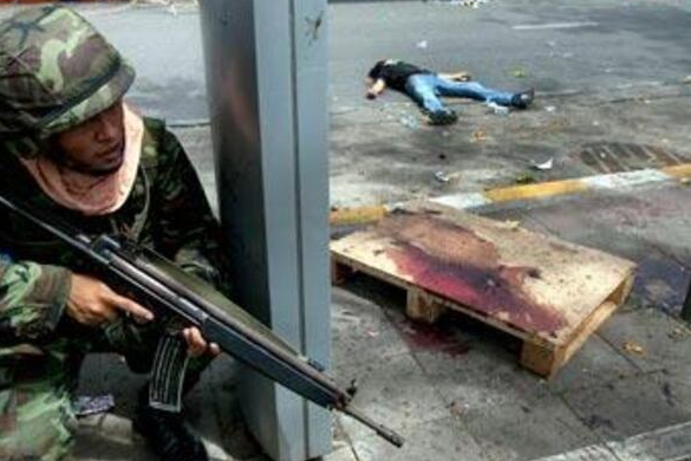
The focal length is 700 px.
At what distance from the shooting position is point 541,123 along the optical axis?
5863mm

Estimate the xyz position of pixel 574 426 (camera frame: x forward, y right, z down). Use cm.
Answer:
(245, 81, 69)

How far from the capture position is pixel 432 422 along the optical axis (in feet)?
8.09

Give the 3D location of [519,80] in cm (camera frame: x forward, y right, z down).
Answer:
(731, 179, -154)

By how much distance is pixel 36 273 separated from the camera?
1.82m

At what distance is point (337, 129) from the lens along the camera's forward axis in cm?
568

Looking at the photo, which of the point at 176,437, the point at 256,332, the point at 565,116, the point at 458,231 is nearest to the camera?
the point at 256,332

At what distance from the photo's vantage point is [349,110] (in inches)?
244

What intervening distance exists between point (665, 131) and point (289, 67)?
486 centimetres

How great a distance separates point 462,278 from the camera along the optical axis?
2908mm

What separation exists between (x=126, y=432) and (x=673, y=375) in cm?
207

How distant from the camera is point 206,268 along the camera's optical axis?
82.5 inches

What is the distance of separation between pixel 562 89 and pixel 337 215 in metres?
3.85

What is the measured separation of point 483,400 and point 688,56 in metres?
7.52

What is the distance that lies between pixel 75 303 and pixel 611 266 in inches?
86.8

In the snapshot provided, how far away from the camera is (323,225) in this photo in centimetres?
187

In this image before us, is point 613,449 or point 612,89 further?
point 612,89

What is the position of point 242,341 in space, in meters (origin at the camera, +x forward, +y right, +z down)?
(1.78, -0.26, 0.28)

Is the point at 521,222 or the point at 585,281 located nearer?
the point at 585,281

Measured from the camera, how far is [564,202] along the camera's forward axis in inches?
167

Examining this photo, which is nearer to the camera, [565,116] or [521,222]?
[521,222]

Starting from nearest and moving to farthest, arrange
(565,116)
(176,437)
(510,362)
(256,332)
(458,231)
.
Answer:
(256,332) → (176,437) → (510,362) → (458,231) → (565,116)

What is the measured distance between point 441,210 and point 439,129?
2.30 m
